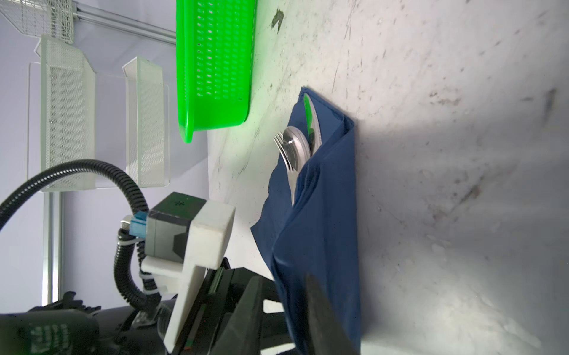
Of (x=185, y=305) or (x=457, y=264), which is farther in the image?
(x=185, y=305)

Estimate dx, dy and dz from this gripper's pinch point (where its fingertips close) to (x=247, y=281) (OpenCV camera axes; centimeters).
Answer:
(-2.7, 3.5, 7.2)

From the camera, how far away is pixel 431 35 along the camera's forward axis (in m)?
0.104

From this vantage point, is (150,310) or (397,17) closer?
(397,17)

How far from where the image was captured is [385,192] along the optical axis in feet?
0.415

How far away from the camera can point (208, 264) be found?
0.118 metres

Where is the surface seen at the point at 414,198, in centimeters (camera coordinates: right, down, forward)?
(7.5, 1.4, 11.2)

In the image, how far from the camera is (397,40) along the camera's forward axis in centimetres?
11.9

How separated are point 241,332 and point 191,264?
0.068 meters

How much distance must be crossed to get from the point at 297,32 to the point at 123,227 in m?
0.223

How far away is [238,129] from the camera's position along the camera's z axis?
0.390 meters

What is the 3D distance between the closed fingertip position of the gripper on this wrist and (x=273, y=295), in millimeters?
82

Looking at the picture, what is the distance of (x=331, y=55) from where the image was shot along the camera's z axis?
167 millimetres

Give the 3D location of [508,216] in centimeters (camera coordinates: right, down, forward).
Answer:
(9.3, 1.7, 8.1)

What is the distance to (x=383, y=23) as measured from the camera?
12.7cm

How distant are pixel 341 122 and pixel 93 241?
0.758 m

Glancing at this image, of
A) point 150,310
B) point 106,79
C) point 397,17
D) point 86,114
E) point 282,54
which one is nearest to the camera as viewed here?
point 397,17

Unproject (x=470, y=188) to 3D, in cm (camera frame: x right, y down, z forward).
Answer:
(8.7, 0.7, 9.1)

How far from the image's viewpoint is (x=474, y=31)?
0.292ft

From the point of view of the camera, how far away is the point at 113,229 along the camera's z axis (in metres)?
0.599

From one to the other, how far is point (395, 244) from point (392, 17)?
13.0 centimetres

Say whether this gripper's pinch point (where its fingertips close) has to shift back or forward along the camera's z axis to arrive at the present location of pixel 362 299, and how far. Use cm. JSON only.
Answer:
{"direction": "forward", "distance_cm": 4.7}

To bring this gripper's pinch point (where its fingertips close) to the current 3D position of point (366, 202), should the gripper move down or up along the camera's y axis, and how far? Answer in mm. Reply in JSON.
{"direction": "up", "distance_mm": 31}

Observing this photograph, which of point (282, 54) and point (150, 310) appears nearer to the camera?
point (150, 310)

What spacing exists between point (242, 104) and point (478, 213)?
30.1 centimetres

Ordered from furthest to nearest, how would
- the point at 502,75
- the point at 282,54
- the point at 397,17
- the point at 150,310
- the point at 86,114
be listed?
the point at 86,114, the point at 282,54, the point at 150,310, the point at 397,17, the point at 502,75

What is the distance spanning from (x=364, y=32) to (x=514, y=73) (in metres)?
0.088
